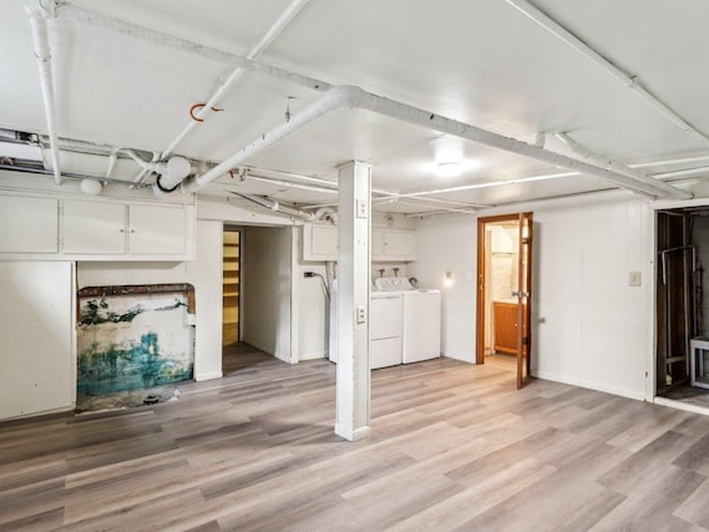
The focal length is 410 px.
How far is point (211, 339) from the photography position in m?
4.89

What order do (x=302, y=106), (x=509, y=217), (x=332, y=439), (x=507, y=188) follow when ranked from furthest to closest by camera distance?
(x=509, y=217)
(x=507, y=188)
(x=332, y=439)
(x=302, y=106)

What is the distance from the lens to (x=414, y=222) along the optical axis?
6758 millimetres

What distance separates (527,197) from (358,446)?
3486mm

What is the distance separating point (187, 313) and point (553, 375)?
4409mm

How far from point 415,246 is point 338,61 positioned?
520 centimetres

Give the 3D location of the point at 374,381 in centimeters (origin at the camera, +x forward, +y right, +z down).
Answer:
(479, 24, 136)

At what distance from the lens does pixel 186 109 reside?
2222mm

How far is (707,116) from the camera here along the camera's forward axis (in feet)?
7.37

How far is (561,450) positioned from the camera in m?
3.04

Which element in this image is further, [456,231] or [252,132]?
[456,231]

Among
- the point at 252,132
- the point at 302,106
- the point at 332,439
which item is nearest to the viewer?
the point at 302,106

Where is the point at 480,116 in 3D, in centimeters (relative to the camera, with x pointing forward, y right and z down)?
(226, 70, -83)

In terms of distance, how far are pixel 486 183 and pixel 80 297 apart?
422cm

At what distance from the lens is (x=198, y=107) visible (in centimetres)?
217

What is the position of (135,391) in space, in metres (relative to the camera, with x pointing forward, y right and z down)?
(4.42, -2.34, 1.35)

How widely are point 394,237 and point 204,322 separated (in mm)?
3104

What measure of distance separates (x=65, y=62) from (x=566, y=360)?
5200mm

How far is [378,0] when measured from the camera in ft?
4.23

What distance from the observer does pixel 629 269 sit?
4234 mm

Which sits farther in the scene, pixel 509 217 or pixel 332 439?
pixel 509 217

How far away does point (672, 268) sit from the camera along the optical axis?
15.0 ft
